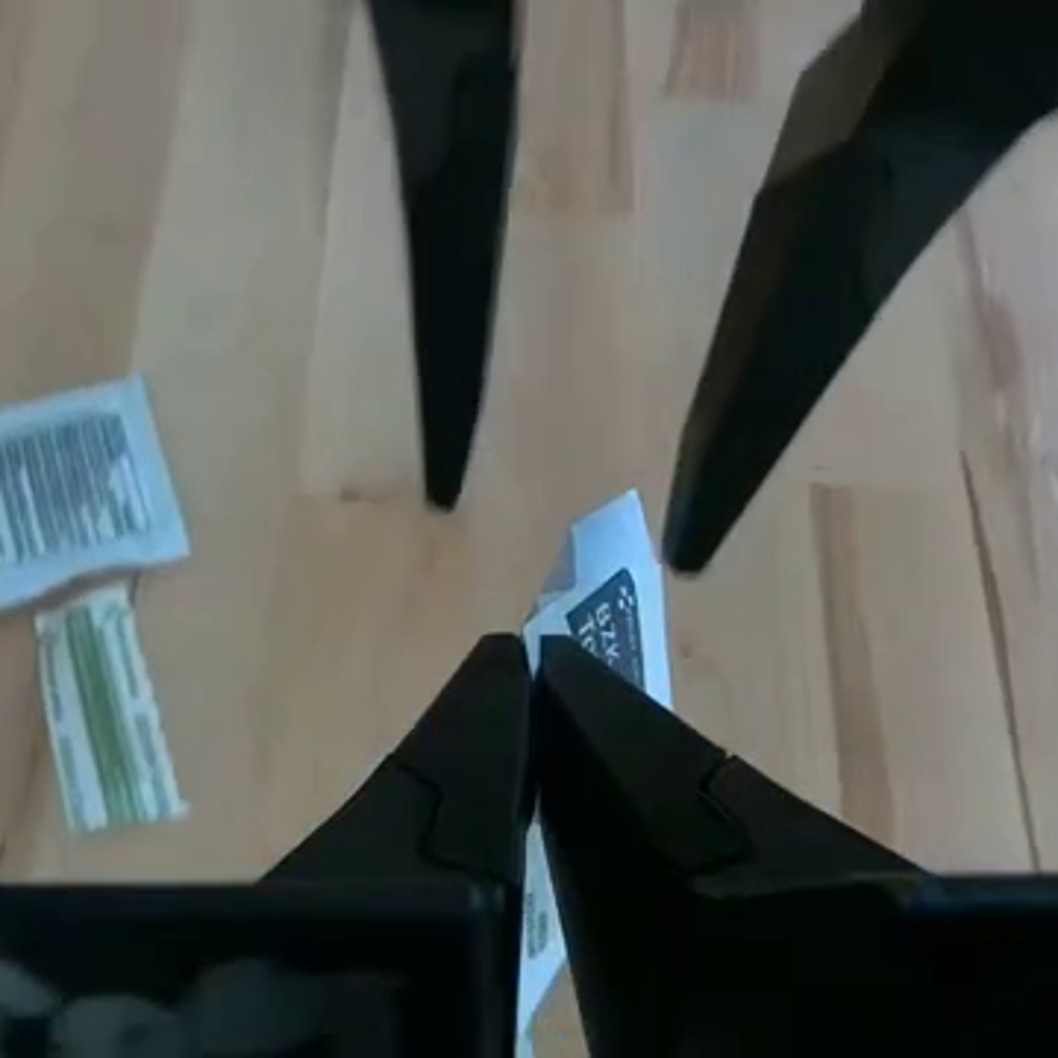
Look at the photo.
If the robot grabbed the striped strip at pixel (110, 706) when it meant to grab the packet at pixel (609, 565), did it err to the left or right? Left.
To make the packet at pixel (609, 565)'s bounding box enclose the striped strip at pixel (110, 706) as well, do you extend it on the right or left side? Left.
